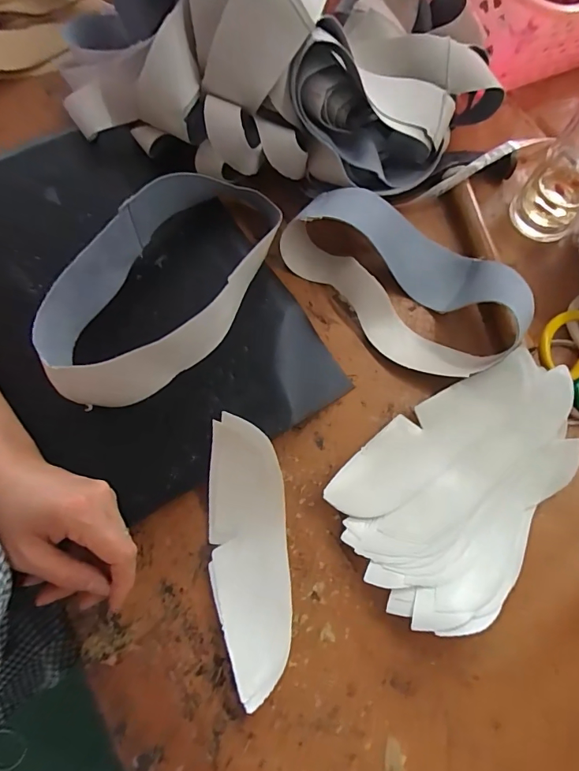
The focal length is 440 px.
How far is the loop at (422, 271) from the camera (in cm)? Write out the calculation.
Endpoints: (288, 223), (514, 347)
Real size ≈ 24.7 cm
Apparent size = √((514 - 288)² + (347 - 223)²) = 258 px
Depth = focal length × real size / apparent size = 440 × 24.7 / 258 = 42.1 cm
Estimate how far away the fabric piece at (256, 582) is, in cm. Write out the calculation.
Endpoints: (229, 413), (250, 713)
Real size ≈ 23.0 cm
Apparent size = √((250 - 229)² + (713 - 413)²) = 301 px
Depth = focal length × real size / apparent size = 440 × 23.0 / 301 = 33.6 cm
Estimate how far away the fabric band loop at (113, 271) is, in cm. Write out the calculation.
Endpoints: (248, 189), (62, 397)
Real size ≈ 24.4 cm
Apparent size = √((248 - 62)² + (397 - 189)²) = 279 px
Depth = focal length × real size / apparent size = 440 × 24.4 / 279 = 38.5 cm
